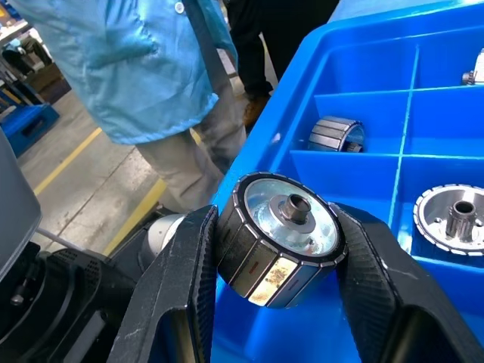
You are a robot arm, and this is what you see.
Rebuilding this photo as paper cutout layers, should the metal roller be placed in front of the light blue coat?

yes

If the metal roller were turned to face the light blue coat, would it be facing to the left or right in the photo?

left

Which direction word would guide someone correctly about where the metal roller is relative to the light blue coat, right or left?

right

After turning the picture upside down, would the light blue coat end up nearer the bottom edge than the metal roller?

yes

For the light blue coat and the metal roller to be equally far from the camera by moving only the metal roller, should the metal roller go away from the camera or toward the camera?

away from the camera

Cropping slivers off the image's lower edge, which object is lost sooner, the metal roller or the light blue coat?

the metal roller

